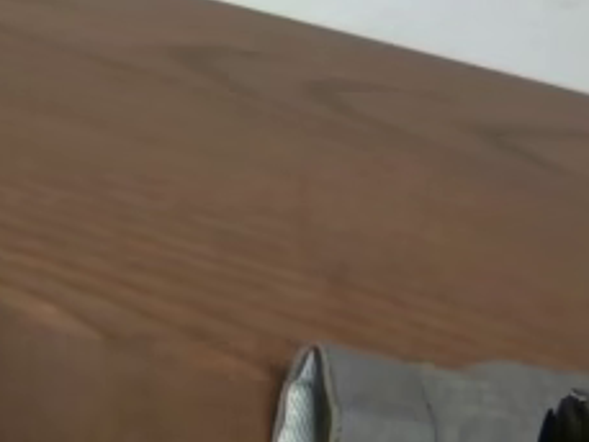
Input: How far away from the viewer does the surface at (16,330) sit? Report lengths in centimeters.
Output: 30 centimeters
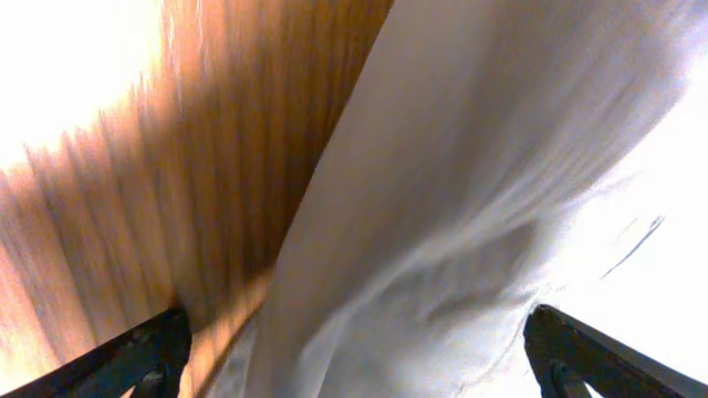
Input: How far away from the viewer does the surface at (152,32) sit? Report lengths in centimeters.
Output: 6 centimeters
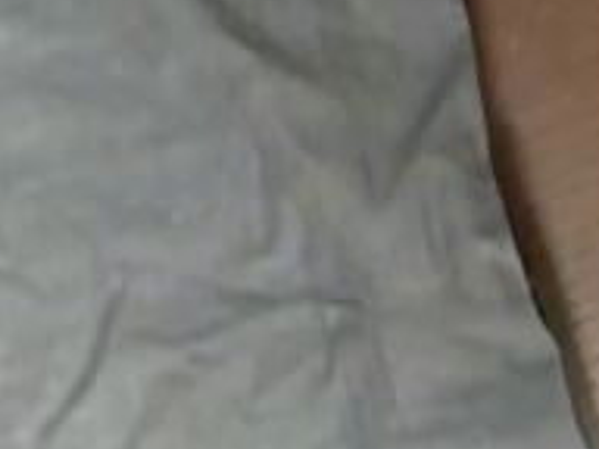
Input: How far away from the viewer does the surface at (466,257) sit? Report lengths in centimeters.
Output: 26 centimeters
